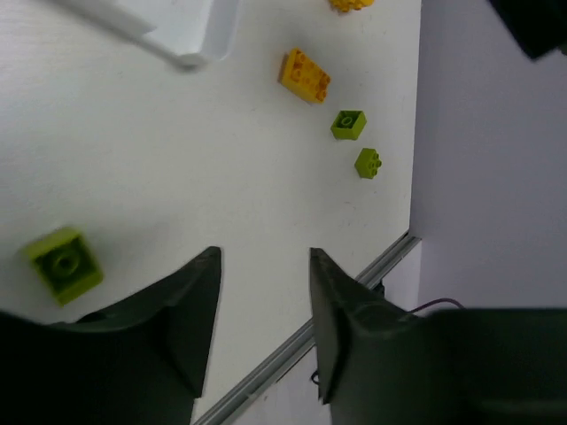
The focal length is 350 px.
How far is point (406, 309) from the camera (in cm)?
79.3
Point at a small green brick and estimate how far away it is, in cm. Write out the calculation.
Location: (62, 258)
Edges: (48, 236), (82, 293)
Size in the image = sqrt((82 - 48)^2 + (293 - 236)^2) = 66 px
Actual size ≈ 4.4 cm
Depth = focal length * actual size / size in the image = 350 * 4.4 / 66 = 23.3 cm
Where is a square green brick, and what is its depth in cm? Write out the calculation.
Location: (368, 163)
Edges: (361, 177), (375, 150)
Size in the image = sqrt((375 - 361)^2 + (177 - 150)^2) = 30 px
Actual size ≈ 4.4 cm
Depth = focal length * actual size / size in the image = 350 * 4.4 / 30 = 51.3 cm
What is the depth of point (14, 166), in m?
0.203
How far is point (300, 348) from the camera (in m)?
0.485
